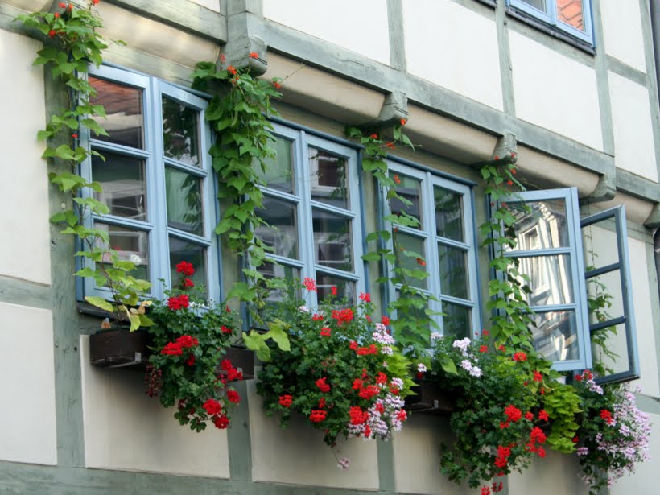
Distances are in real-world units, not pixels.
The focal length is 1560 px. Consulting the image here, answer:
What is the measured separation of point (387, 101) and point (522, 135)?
138cm

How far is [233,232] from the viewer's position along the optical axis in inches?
319

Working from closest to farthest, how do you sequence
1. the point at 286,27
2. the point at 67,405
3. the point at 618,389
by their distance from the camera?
1. the point at 67,405
2. the point at 286,27
3. the point at 618,389

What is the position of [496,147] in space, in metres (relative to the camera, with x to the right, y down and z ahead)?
(1.07, -0.64, 10.04)

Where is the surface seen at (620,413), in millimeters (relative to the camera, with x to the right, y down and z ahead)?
(1872, 1067, 10025)

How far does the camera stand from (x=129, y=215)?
7.65 metres

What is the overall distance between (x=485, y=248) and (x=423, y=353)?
1.41m

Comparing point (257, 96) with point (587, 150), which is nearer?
point (257, 96)

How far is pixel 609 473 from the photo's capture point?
10.3m

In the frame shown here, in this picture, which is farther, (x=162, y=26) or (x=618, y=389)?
(x=618, y=389)

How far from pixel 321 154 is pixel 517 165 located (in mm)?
1770

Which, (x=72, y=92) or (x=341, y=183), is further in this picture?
(x=341, y=183)

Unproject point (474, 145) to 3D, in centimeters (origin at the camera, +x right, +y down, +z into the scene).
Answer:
(92, -65, 988)

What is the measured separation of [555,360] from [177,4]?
3652mm

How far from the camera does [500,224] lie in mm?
10074

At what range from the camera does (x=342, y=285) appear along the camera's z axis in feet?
29.4

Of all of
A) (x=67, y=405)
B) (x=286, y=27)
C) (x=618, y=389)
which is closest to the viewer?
(x=67, y=405)

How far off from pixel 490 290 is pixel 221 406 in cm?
303

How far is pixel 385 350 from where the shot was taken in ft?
27.1

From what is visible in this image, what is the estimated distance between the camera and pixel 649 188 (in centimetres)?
1148

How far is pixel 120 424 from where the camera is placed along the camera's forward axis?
23.9 feet

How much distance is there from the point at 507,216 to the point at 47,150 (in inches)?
149

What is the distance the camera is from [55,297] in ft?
23.5
